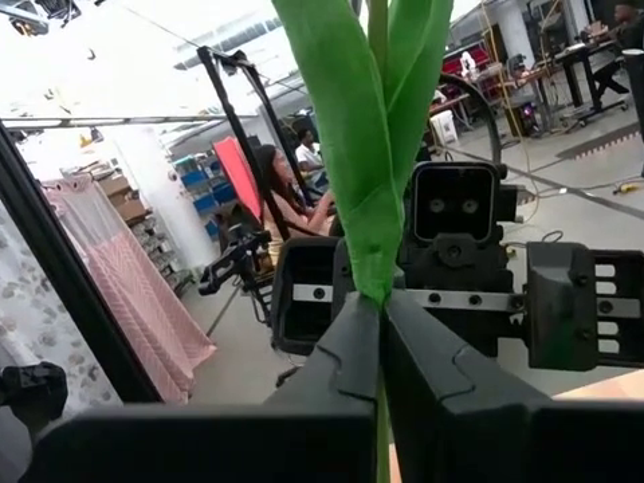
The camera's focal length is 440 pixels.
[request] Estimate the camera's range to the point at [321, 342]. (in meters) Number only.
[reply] 0.08
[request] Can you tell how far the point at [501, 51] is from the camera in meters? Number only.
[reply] 5.26
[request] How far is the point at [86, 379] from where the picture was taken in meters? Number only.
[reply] 2.71
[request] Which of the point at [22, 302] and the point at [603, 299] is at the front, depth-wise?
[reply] point at [603, 299]
